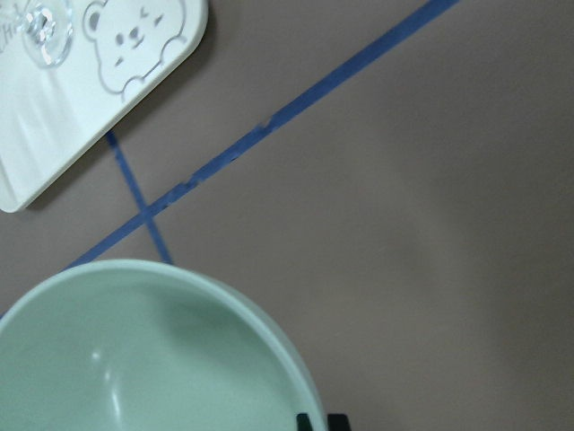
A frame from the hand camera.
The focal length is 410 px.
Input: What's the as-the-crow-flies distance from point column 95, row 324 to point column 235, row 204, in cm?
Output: 13.2
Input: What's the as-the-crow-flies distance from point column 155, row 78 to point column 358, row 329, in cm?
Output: 22.8
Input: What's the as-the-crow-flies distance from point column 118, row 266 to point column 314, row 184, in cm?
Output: 13.4
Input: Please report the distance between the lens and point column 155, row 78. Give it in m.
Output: 0.307
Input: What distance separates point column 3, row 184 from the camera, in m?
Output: 0.418
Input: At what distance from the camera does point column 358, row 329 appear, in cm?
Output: 26.1
